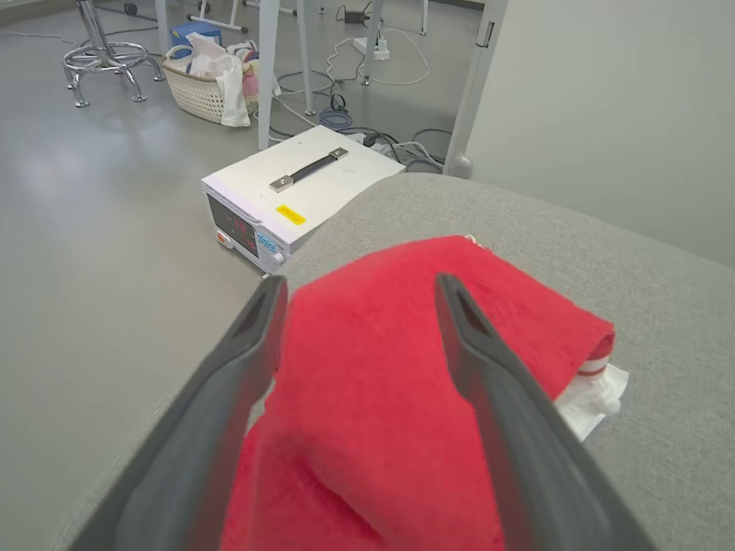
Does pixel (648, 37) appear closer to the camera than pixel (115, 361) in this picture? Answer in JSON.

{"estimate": true}

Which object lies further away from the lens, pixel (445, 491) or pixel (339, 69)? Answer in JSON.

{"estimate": "pixel (339, 69)"}

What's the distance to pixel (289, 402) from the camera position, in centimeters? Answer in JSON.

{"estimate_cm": 11.9}

